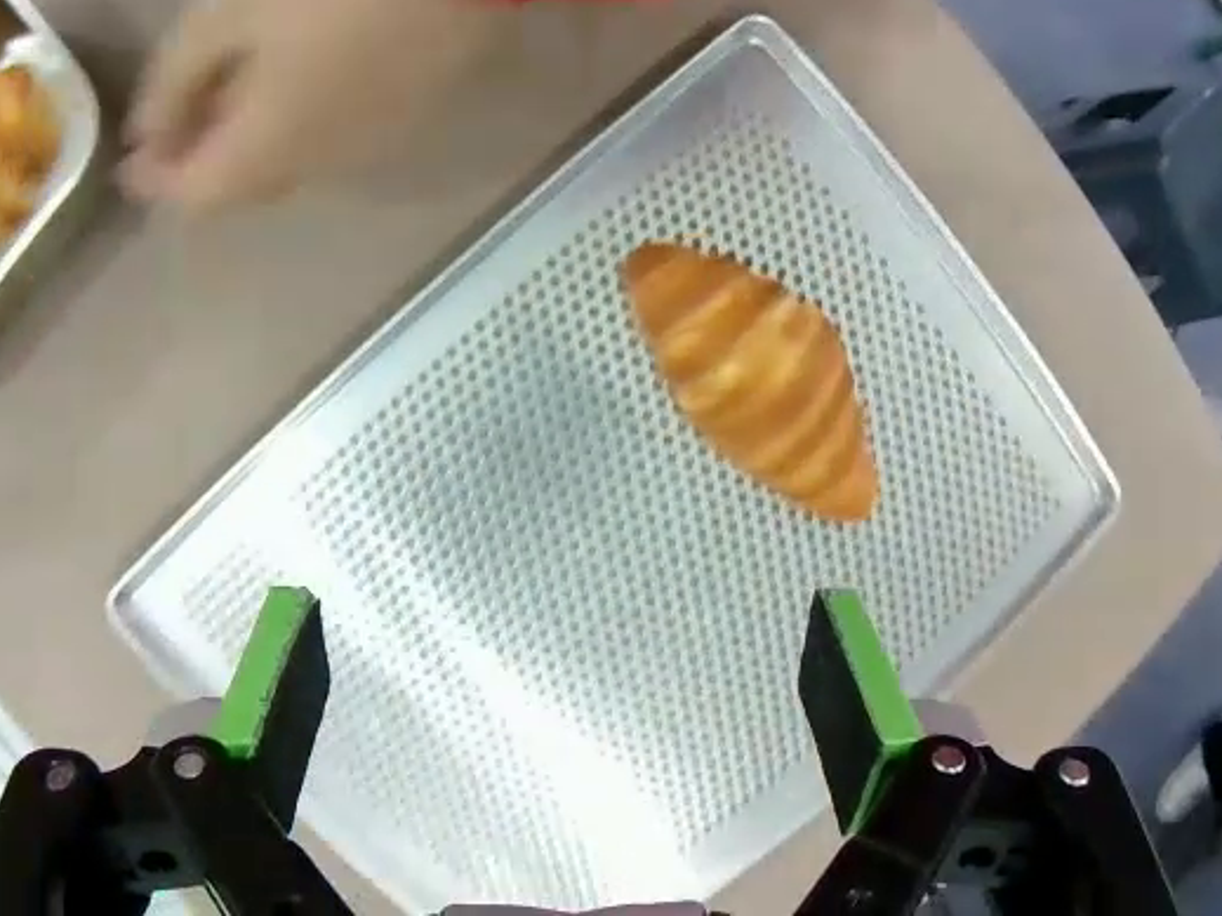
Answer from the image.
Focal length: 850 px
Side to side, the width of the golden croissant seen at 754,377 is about 7.0cm.
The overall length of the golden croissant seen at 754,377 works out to 14.7cm.
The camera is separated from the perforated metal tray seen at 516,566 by 36.7cm.
